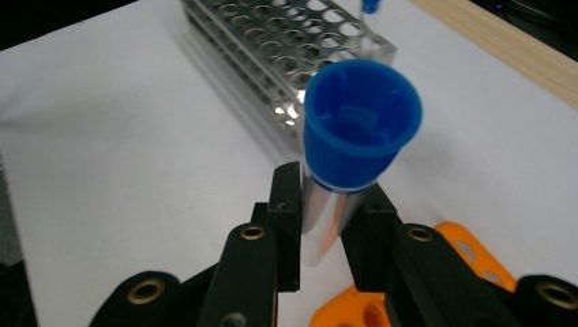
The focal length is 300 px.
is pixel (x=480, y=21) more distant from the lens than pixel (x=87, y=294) yep
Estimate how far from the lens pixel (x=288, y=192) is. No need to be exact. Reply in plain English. Around 8 cm.
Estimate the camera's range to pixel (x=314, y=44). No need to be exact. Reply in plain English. Its depth is about 25 cm.
